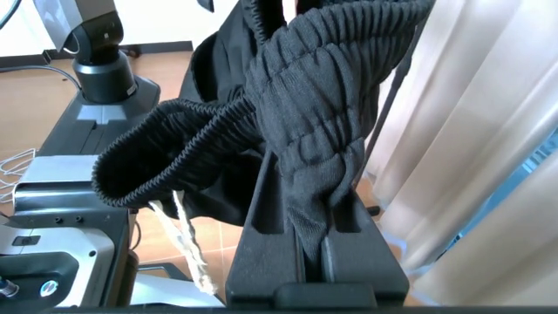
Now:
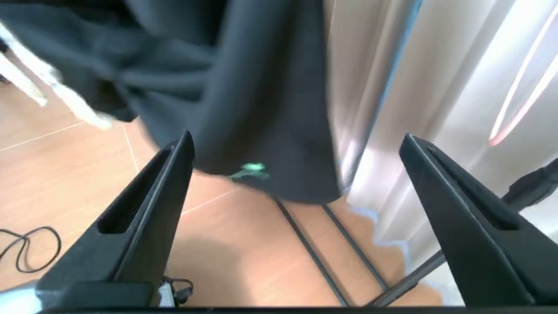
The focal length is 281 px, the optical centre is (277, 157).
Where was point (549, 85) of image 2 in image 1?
out of view
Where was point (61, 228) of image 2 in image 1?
[144, 223]
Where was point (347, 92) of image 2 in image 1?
[445, 179]
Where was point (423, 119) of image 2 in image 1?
[533, 236]
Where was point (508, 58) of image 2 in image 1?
out of view
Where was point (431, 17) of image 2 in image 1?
out of view
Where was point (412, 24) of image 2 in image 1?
[549, 146]
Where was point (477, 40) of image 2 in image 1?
out of view
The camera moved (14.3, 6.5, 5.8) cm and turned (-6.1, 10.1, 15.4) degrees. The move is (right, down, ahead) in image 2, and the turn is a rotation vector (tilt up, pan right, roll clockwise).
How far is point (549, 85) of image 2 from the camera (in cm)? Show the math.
Match in image 1: out of view, so can't triangulate
Depth ≈ 48.1 cm
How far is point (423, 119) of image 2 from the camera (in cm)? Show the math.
Match in image 1: (533, 236)
Lens distortion: too large to triangulate
Depth ≈ 76.1 cm
